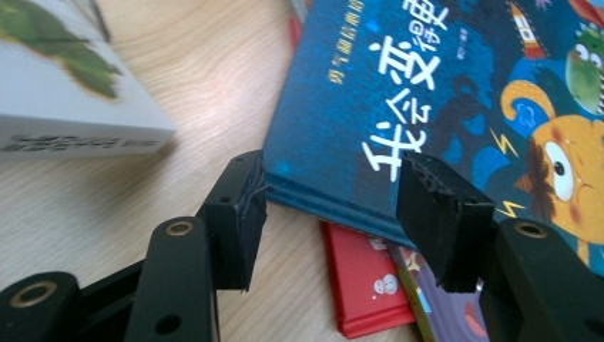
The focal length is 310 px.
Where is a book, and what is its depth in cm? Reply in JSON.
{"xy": [369, 298], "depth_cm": 14.7}
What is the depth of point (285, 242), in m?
0.15
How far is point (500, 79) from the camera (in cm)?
18.3
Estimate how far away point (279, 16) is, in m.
0.18
